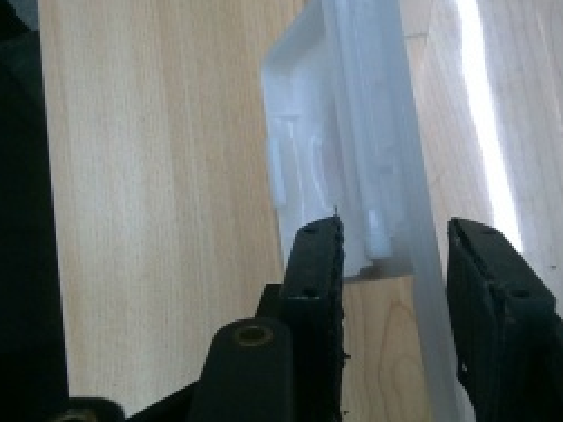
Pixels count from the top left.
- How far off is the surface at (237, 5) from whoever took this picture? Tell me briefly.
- Maybe 20.7 cm.
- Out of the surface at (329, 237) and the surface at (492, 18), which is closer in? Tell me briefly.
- The surface at (329, 237) is closest.
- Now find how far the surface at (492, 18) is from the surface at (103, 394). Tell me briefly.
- Just about 20.9 cm.
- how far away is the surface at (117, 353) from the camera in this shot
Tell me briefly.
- The surface at (117, 353) sits about 19.6 cm away.
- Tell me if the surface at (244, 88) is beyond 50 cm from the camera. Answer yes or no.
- no
